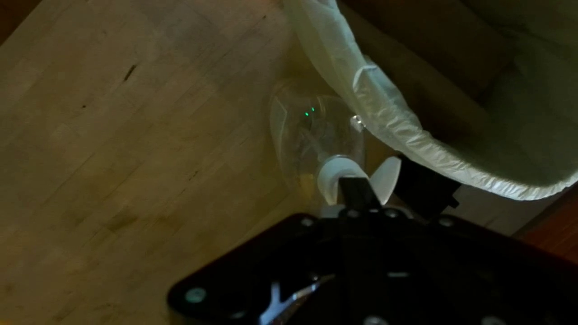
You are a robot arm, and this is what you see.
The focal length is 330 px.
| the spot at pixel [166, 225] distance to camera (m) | 0.442 |
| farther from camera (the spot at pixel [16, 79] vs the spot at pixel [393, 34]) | spot at pixel [16, 79] |
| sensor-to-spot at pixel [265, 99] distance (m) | 0.406 |
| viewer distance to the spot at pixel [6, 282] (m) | 0.439 |
